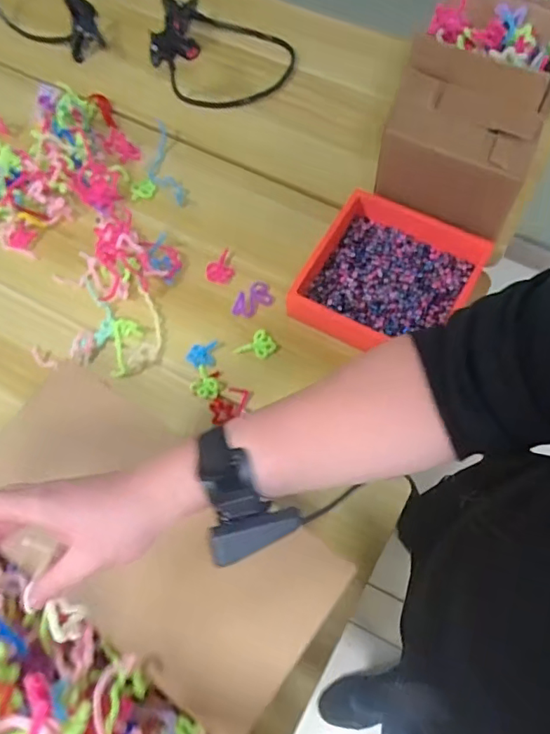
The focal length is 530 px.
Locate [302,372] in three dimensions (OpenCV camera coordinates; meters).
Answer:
(0.045, 0.012, 0.857)

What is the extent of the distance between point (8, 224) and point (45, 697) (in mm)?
892

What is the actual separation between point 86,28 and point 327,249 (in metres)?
0.811

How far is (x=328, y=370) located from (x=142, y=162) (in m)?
0.634

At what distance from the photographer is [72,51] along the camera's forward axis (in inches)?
51.54

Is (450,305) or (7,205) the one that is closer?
(450,305)

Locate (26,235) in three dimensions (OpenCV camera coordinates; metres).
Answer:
(-0.453, -0.234, 1.020)

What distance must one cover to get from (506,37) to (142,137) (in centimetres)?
68.8

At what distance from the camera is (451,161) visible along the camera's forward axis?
0.818m

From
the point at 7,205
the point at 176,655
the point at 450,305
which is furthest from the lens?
the point at 7,205

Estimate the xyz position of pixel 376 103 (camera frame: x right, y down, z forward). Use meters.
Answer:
(0.197, -0.501, 1.107)

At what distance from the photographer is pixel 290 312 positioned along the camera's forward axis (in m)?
0.915

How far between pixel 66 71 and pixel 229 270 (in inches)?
29.01

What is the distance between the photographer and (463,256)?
924mm

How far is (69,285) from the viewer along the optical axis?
3.182ft

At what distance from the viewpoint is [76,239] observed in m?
1.052

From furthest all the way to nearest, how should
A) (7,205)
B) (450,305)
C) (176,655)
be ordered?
(7,205) > (450,305) > (176,655)

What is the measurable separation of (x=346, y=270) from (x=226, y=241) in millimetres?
234

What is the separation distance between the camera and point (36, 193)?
1013 millimetres

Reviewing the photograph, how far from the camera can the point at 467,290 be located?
2.997ft

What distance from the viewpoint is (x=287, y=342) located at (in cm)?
88.9

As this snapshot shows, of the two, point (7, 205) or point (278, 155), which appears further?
point (278, 155)
